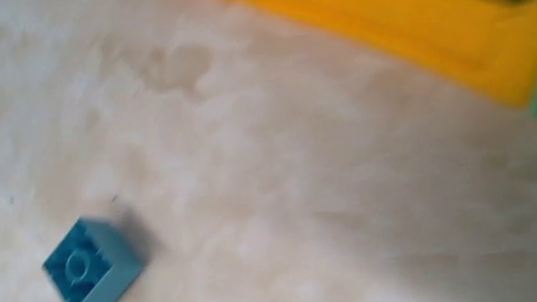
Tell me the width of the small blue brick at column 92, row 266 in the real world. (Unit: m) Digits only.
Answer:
0.037
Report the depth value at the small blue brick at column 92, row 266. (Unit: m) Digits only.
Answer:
0.214
